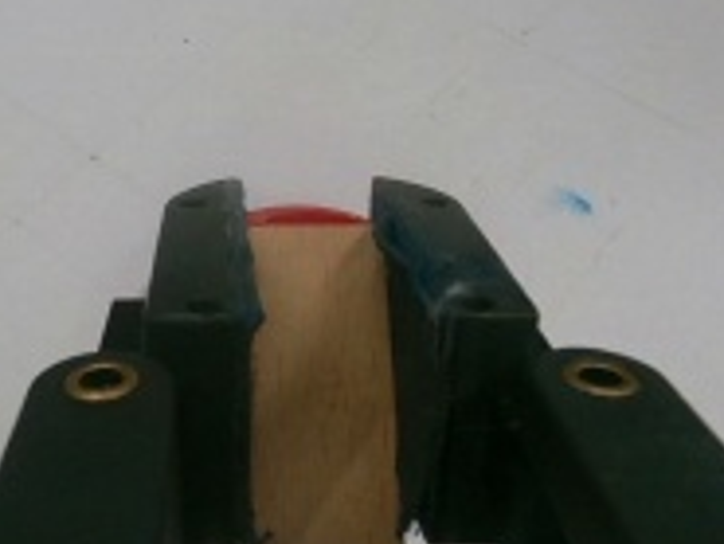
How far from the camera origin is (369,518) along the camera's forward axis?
0.303ft

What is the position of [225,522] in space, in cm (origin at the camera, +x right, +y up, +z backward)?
(-1.4, -2.5, -8.3)

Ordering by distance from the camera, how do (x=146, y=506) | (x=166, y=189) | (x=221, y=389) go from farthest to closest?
1. (x=166, y=189)
2. (x=221, y=389)
3. (x=146, y=506)

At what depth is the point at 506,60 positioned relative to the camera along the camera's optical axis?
0.913ft

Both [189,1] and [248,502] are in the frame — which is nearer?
[248,502]

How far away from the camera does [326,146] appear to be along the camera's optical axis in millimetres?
253

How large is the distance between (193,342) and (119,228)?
0.526ft

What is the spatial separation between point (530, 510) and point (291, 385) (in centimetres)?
2.9

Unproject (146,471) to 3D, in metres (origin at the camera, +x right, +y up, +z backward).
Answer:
(-0.017, -0.015, -0.064)

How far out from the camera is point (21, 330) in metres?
0.21

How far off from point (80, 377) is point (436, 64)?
0.22 metres

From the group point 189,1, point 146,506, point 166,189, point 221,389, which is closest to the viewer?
point 146,506

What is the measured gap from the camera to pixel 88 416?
0.07m

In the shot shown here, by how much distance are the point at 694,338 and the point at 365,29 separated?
13.7 cm

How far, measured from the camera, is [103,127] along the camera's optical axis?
249 millimetres

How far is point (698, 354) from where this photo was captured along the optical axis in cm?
22.9

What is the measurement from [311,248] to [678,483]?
1.98 inches

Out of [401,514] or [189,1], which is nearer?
[401,514]

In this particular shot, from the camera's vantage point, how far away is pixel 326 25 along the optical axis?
279 millimetres

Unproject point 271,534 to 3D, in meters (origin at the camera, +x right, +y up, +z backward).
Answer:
(-0.010, -0.028, -0.091)

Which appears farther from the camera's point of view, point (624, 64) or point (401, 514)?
point (624, 64)

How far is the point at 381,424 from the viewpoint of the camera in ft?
0.31
